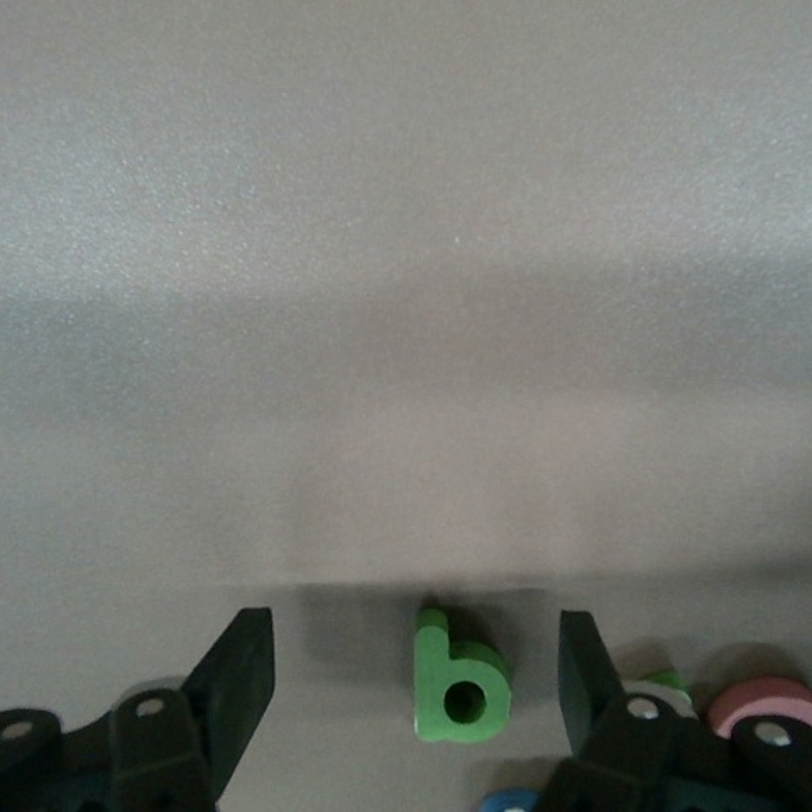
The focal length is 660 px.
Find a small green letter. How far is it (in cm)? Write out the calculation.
Location: (462, 677)
Endpoints: (415, 675), (508, 675)
Apparent size = 508 - 415 = 93 px
Real size ≈ 2.3 cm
Distance from the camera = focal length × real size / apparent size = 660 × 2.3 / 93 = 16.3 cm
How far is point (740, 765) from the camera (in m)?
0.10
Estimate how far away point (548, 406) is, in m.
0.15
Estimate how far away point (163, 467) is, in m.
0.16
